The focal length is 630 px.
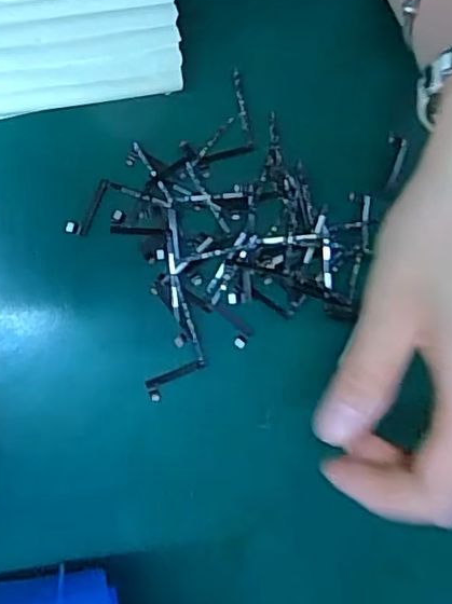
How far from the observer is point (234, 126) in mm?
317

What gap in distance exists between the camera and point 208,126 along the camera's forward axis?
0.317 m

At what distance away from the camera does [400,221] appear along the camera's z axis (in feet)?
0.815

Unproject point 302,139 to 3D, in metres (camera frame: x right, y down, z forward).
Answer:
(0.039, -0.085, 0.324)

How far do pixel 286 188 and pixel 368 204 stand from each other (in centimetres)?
4.3

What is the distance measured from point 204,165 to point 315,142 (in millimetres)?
60

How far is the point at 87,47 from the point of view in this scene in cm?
29.0

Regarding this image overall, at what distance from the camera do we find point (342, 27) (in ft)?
1.088

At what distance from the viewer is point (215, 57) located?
1.037 feet

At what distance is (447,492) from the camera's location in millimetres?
241

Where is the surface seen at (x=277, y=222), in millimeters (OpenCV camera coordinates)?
(25, -42, 321)

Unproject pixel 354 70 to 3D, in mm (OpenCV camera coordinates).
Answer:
(69, -125, 334)

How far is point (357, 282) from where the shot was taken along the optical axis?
329 mm

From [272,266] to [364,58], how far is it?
0.409 ft

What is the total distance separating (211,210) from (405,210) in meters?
0.097

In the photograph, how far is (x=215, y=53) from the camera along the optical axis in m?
0.316
